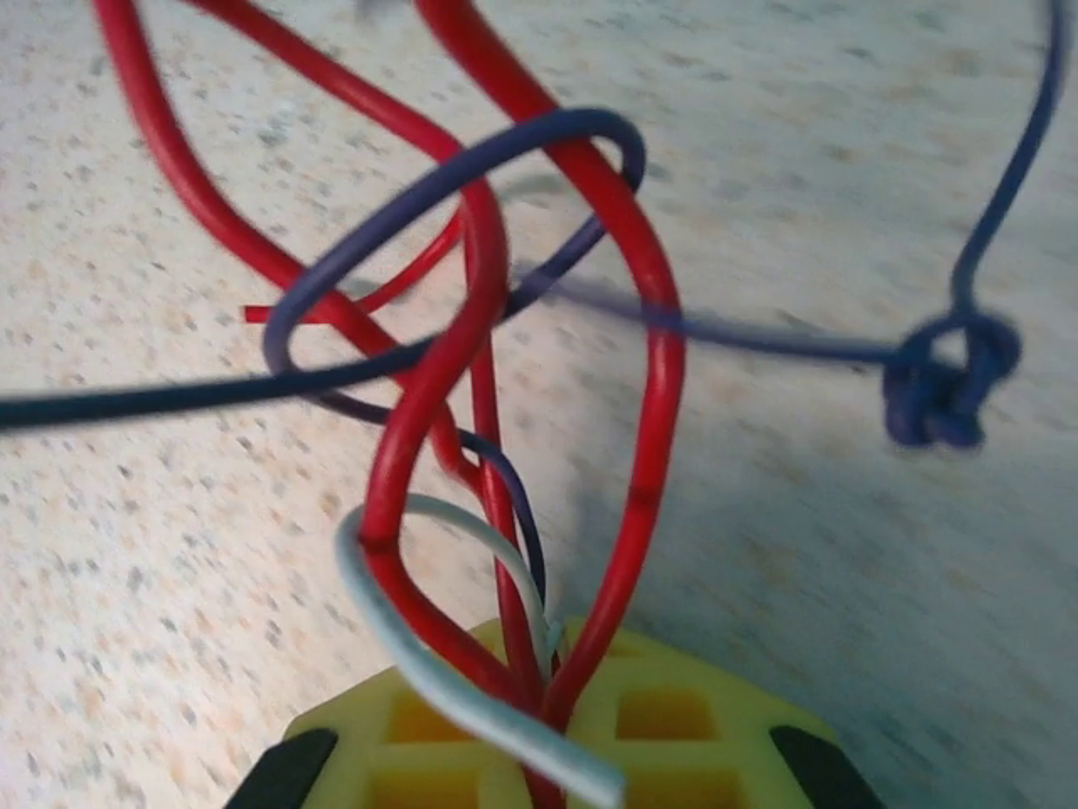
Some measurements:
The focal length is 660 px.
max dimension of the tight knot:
2.0 cm
